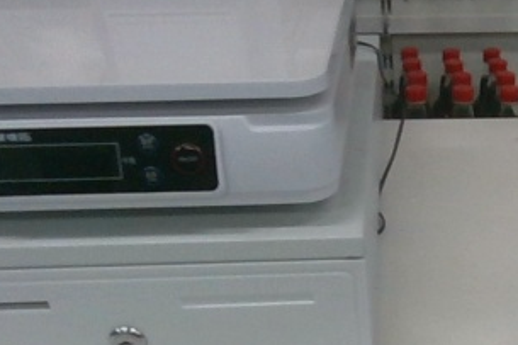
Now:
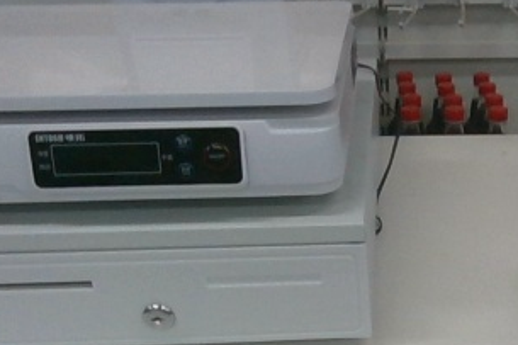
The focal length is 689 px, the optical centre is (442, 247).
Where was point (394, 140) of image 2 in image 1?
[399, 124]
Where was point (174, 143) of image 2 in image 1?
[136, 144]
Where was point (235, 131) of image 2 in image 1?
[209, 129]
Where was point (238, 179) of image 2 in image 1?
[213, 185]
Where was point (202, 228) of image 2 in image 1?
[174, 242]
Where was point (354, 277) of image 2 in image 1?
[351, 296]
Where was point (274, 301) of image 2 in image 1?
[259, 323]
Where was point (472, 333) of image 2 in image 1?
out of view
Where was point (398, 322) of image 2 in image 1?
[403, 340]
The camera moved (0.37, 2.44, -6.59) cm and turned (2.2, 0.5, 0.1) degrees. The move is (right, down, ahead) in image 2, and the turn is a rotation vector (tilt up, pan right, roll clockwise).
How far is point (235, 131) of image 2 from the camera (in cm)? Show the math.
Match in image 1: (209, 129)
Lens distortion: small
Without the rotation = (209, 129) rotated by (-2.2, -0.5, -0.1) degrees = (203, 156)
Parallax in x = 203 - 235 = -32 px
Pixels from centre = 203 - 442 = -239 px
Depth = (focal length * move right - pixels from centre * move ahead) / parallax = (689 * 0.37 - (-239) * (-6.59)) / (-32) = (254.93 - 1575.01) / (-32) = -1320.08 / (-32) = 41.3 cm
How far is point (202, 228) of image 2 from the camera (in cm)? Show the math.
Match in image 1: (174, 242)
Lens distortion: small
Without the rotation = (174, 242) rotated by (-2.2, -0.5, -0.1) degrees = (167, 269)
Parallax in y = 269 - 228 = 41 px
Pixels from centre = 269 - 247 = 22 px
Depth = (focal length * move down - pixels from centre * move ahead) / parallax = (689 * 2.44 - 22 * (-6.59)) / 41 = (1681.16 - (-144.98)) / 41 = 1826.14 / 41 = 44.5 cm
